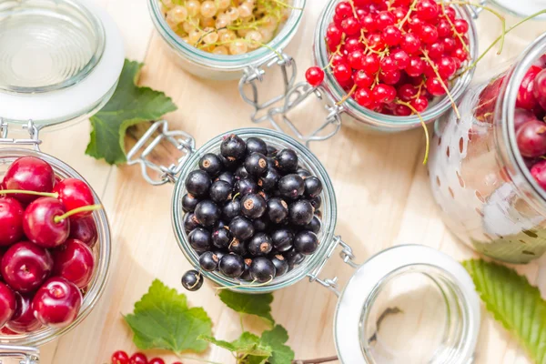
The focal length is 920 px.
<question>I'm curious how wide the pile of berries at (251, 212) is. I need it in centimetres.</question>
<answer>7.9</answer>
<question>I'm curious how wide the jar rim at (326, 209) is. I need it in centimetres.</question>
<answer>9.3</answer>
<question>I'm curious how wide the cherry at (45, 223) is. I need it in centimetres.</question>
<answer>2.5</answer>
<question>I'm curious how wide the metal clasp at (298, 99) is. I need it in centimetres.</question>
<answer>4.2</answer>
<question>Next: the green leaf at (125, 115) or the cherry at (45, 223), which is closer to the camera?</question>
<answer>cherry</answer>
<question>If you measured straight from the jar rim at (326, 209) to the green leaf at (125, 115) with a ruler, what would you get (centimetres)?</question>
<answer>13.6</answer>
